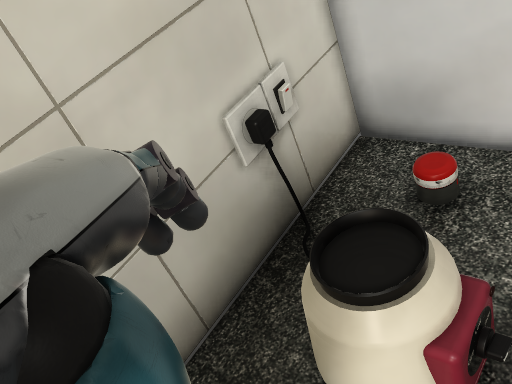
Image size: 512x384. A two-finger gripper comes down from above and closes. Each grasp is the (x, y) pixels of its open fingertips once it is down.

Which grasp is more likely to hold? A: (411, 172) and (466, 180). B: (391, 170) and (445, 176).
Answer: A

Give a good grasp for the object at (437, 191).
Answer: [[407, 182], [466, 174]]

